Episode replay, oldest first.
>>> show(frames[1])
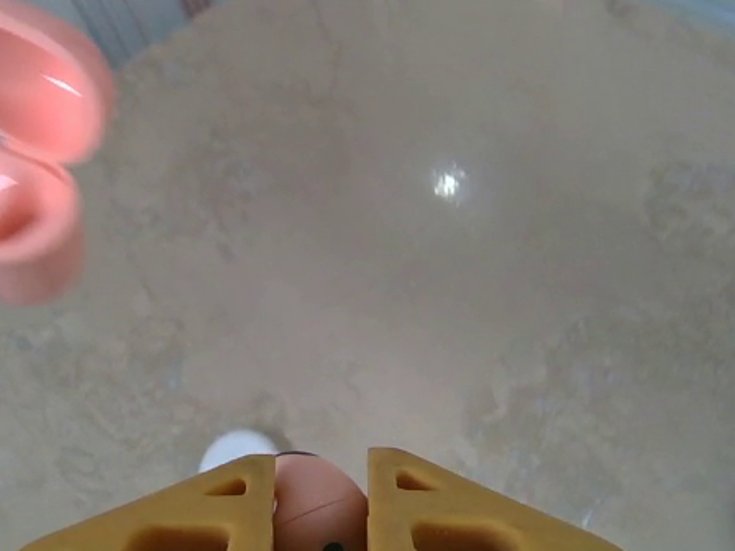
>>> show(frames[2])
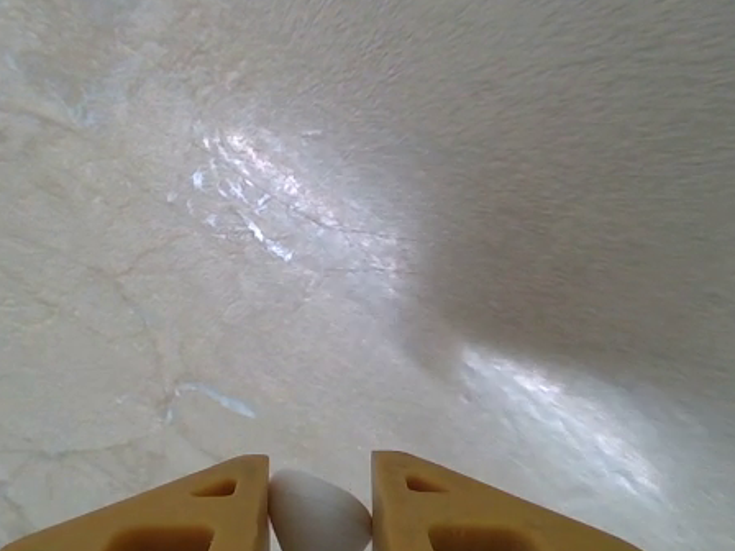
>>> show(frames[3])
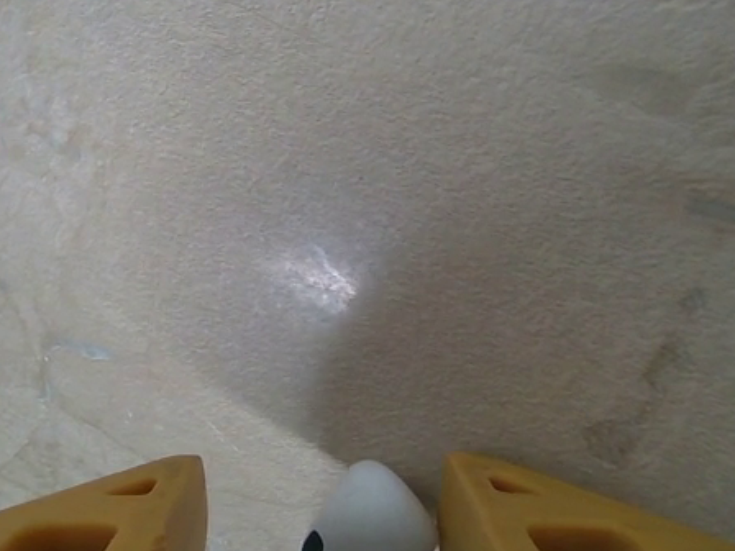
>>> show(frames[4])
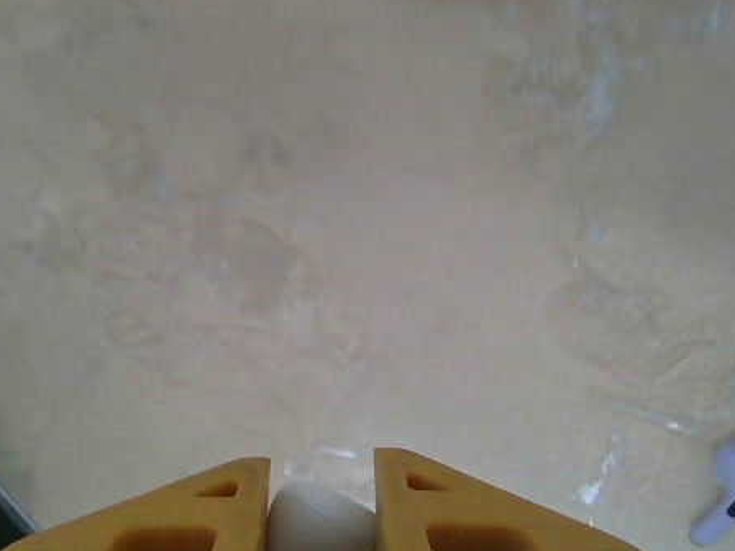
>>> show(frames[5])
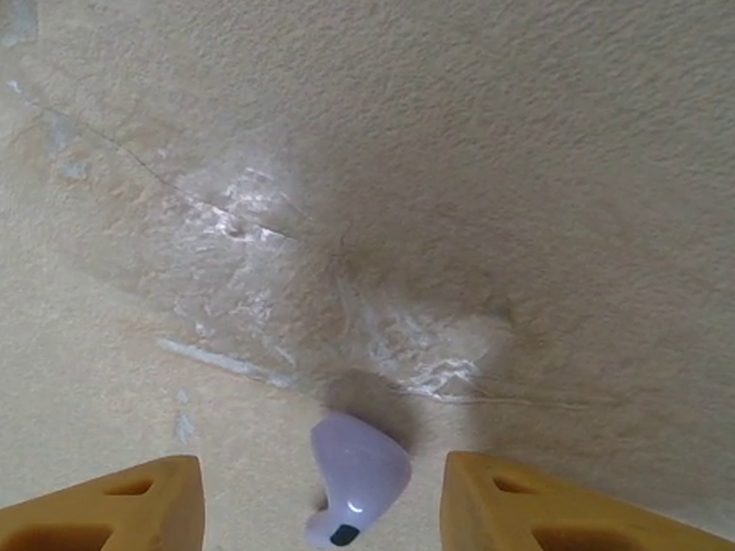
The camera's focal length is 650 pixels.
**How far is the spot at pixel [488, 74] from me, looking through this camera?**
7.4 cm or so.

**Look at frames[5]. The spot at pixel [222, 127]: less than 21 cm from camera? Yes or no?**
Yes.

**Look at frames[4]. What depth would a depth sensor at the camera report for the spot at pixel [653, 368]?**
Maybe 21.5 cm.

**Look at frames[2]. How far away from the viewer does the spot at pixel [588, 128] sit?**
Close to 9.6 cm.

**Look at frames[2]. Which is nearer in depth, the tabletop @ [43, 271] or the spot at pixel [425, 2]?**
Pretty sure it's the spot at pixel [425, 2].

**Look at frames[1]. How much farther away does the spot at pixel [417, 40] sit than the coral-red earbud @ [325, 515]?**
48.9 cm, approximately.

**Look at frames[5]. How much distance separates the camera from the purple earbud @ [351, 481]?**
9.6 cm or so.

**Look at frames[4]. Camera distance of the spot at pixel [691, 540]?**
Somewhere near 20.3 cm.

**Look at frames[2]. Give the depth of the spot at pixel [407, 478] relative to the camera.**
Maybe 8.5 cm.

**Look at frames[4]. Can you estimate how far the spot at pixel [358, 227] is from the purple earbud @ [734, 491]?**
Best guess: 15.9 cm.

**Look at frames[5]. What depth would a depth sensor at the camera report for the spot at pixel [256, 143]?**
The spot at pixel [256, 143] sits about 8.7 cm away.

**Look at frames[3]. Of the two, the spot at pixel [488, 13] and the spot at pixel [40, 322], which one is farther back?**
I'd go with the spot at pixel [40, 322].

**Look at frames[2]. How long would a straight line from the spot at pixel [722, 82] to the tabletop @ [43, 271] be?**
14.1 cm or so.

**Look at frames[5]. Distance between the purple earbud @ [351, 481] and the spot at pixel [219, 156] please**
roughly 5.1 cm

